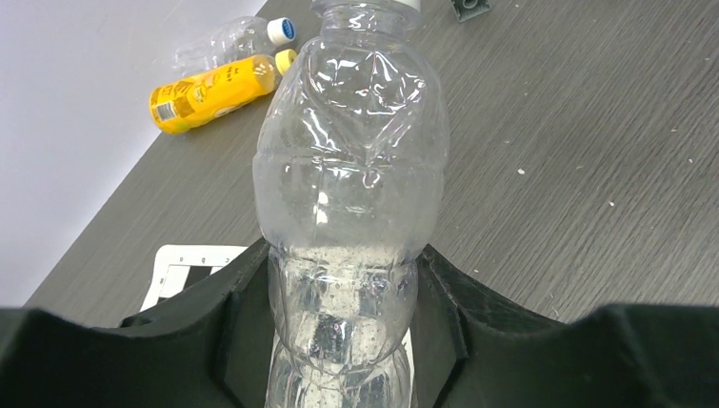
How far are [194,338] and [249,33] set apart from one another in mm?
531

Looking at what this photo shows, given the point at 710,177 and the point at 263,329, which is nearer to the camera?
the point at 263,329

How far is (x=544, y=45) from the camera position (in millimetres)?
340

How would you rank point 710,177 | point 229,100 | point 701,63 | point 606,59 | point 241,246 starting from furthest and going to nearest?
1. point 229,100
2. point 241,246
3. point 606,59
4. point 701,63
5. point 710,177

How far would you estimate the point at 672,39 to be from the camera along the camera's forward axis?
0.946ft

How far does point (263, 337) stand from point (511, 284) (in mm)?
202

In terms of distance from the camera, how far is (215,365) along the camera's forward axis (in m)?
0.075

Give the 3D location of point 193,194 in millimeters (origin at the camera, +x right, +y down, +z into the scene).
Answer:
(-206, -11, 504)

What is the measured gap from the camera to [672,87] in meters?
0.275

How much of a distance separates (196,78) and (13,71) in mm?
234

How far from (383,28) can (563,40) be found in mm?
287

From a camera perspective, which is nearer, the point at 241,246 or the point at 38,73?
the point at 241,246

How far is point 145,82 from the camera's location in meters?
0.604

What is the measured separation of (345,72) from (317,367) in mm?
77

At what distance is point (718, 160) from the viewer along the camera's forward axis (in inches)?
9.64

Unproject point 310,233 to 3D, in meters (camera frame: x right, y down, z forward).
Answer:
(-0.012, 0.007, 0.103)

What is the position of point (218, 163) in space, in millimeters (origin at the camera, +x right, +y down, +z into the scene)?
(-176, -50, 506)

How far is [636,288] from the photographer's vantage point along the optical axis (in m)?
0.238

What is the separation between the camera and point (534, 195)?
0.952 ft

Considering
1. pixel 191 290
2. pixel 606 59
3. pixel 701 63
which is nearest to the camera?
pixel 191 290

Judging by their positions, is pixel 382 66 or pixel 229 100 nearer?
pixel 382 66

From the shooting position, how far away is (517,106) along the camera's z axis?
12.92 inches

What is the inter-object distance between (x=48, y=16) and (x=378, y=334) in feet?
2.050
